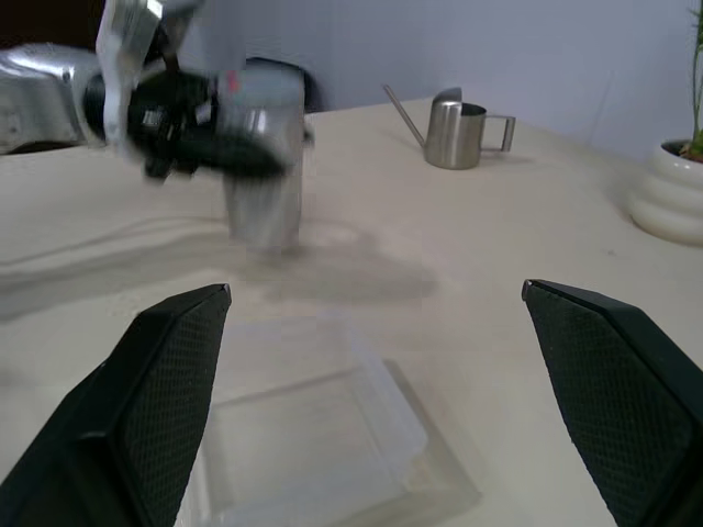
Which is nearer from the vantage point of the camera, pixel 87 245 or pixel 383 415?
pixel 383 415

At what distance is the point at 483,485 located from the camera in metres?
0.222

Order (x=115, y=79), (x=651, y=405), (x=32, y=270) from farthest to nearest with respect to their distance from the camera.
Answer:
1. (x=32, y=270)
2. (x=115, y=79)
3. (x=651, y=405)

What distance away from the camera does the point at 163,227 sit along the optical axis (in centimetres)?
43.3

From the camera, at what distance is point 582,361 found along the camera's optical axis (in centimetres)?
7.9

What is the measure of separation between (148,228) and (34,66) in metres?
0.186

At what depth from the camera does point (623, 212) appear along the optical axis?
0.473 m

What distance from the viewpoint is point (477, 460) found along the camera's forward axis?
233 millimetres

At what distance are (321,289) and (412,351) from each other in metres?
0.096

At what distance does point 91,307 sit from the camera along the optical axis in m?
0.335

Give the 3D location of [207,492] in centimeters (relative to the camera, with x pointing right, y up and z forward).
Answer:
(-7.1, -11.7, 21.9)

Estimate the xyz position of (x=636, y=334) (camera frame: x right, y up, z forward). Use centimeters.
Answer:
(4.7, -1.2, 7.0)

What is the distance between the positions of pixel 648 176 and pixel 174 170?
1.459 ft

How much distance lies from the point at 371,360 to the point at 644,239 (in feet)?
1.061

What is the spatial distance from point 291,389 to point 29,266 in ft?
0.912

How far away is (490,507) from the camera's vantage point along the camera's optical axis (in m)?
0.213

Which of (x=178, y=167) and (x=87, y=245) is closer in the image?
(x=178, y=167)

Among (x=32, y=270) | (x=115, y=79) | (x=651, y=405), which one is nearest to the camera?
(x=651, y=405)

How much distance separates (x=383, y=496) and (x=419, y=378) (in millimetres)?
79

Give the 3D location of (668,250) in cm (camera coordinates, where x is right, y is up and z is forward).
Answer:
(30.7, 1.1, 41.0)

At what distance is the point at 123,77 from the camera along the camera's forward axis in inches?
10.02

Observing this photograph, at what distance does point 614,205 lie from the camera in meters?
0.485
